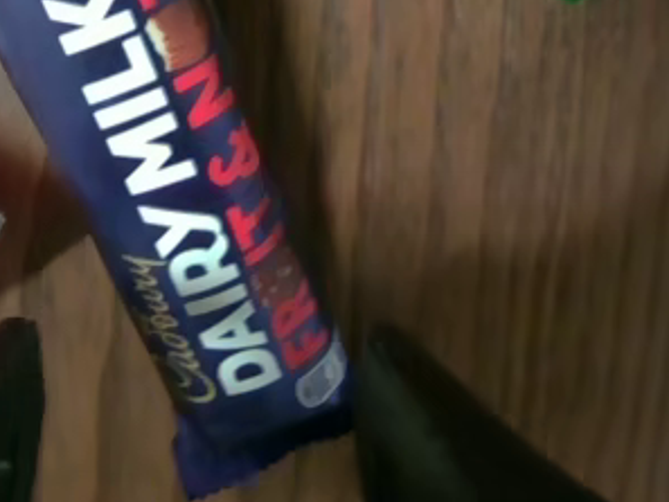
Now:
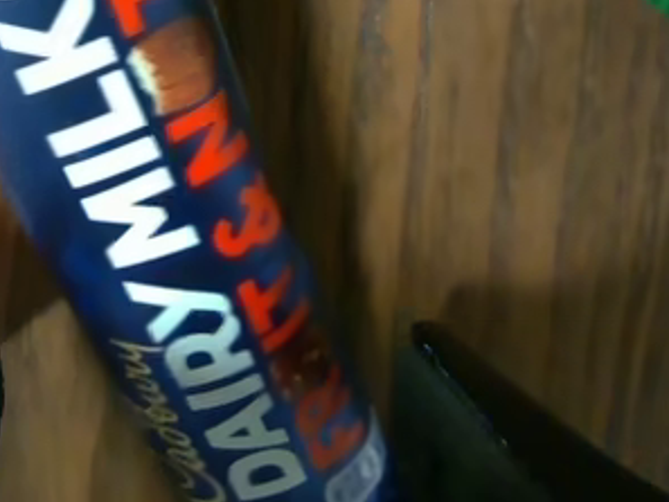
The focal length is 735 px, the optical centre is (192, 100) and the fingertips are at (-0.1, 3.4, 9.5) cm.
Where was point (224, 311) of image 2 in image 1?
[216, 231]
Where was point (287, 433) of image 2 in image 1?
[265, 335]
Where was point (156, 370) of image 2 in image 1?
[161, 281]
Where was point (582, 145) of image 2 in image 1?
[503, 107]
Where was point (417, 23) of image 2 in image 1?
[370, 9]
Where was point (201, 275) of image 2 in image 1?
[198, 201]
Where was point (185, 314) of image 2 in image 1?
[185, 232]
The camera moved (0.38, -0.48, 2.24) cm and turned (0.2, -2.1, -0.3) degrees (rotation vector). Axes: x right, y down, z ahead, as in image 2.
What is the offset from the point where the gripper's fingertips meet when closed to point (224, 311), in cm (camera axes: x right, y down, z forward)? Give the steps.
In image 1: (216, 231)
Lens distortion: small
Corrected for the turn = (216, 231) rotated by (-0.2, 2.1, 0.3) degrees = (242, 234)
Disparity in y = 234 - 311 = -77 px
Pixels from centre = 234 - 100 = 134 px
Depth = (focal length * move down - pixels from centre * move ahead) / disparity = (735 * (-0.48) - 134 * 2.24) / (-77) = (-352.8 - 300.16) / (-77) = -652.96 / (-77) = 8.5 cm
Right of the camera = (x - centre x) * depth / focal length = (224 - 192) * 8.5 / 735 = 0.4 cm
Down from the camera = (y - centre y) * depth / focal length = (311 - 100) * 8.5 / 735 = 2.4 cm
From the fingertips = (right, down, depth) - fingertips = (0.4, 2.4, 8.5) - (-0.1, 3.4, 9.5) = (0.5, -1.0, -1.0) cm
Would closing now pinch that exact spot? maybe
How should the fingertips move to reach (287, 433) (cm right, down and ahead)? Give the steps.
In image 1: (265, 335)
Lens distortion: small
Corrected for the turn = (265, 335) rotated by (-0.2, 2.1, 0.3) degrees = (291, 339)
Disparity in y = 339 - 433 = -94 px
Pixels from centre = 339 - 100 = 239 px
Depth = (focal length * move down - pixels from centre * move ahead) / disparity = (735 * (-0.48) - 239 * 2.24) / (-94) = (-352.8 - 535.36) / (-94) = -888.16 / (-94) = 9.4 cm
Right of the camera = (x - centre x) * depth / focal length = (287 - 192) * 9.4 / 735 = 1.2 cm
Down from the camera = (y - centre y) * depth / focal length = (433 - 100) * 9.4 / 735 = 4.3 cm
From the fingertips = (right, down, depth) - fingertips = (1.2, 4.3, 9.4) - (-0.1, 3.4, 9.5) = (1.3, 0.9, -0.1) cm
Would closing now pinch that exact spot? yes
